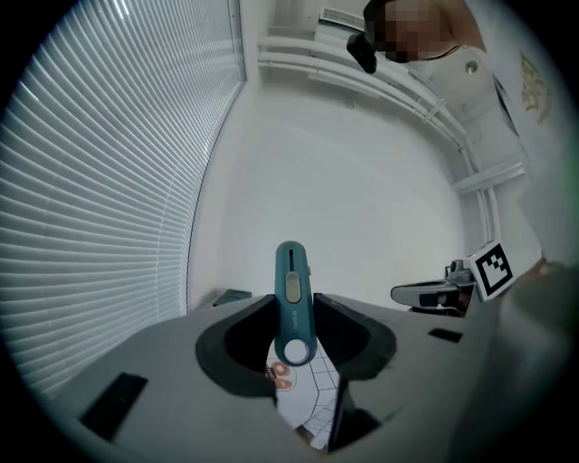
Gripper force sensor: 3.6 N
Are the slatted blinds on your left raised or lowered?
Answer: The blinds on my left are lowered.
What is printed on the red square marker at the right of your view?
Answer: The marker is black and white, not red.
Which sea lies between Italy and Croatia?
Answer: The Adriatic Sea lies between Italy and Croatia.
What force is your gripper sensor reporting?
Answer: My gripper force sensor is reporting 3.6 N.
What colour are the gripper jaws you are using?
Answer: My gripper jaws are black.
Compute the depth of the surface at (397, 154) in camera coordinates. (in cm)
Answer: I'd estimate 107.5 cm.
